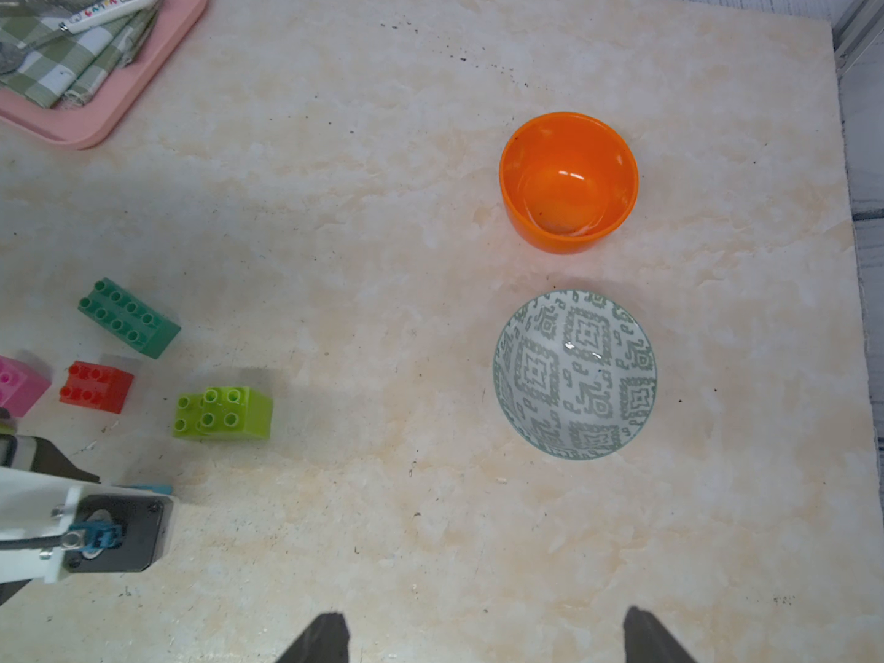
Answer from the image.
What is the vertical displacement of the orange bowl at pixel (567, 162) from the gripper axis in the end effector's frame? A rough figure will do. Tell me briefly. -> Move 9 cm up.
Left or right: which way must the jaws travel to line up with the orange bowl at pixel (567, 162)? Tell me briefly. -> Hmm, right.
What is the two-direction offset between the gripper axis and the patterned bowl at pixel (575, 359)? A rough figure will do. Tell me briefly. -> Shift 7 cm to the right and 5 cm down.
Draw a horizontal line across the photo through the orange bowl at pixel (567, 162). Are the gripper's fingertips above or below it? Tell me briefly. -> The gripper's fingertips appear below the orange bowl at pixel (567, 162) in the photo.
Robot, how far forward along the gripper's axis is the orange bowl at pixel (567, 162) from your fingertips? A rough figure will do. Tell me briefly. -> Approx. 36 cm.
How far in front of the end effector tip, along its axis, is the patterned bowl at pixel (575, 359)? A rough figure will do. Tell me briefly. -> 25 cm or so.
